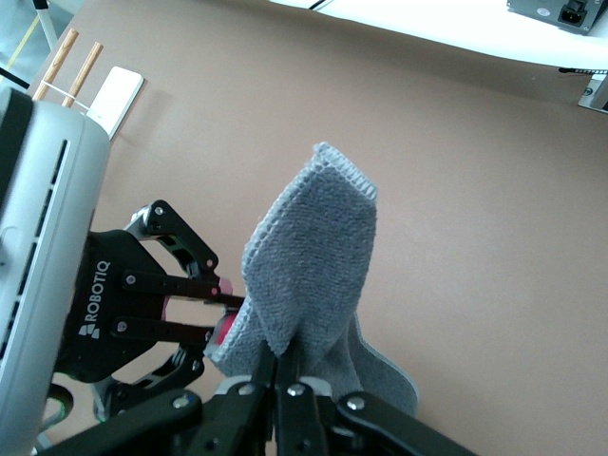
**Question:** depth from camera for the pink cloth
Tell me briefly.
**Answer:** This photo doesn't show any pink cloth.

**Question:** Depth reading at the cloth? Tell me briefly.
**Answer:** The range from the camera to the cloth is 15.8 centimetres.

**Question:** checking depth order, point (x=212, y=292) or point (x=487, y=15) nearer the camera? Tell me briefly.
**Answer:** Comparing point (x=212, y=292) and point (x=487, y=15), the smaller distance from the camera belongs to point (x=212, y=292).

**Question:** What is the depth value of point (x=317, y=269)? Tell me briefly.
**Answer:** Point (x=317, y=269) appears at a camera distance of 15.8 centimetres.

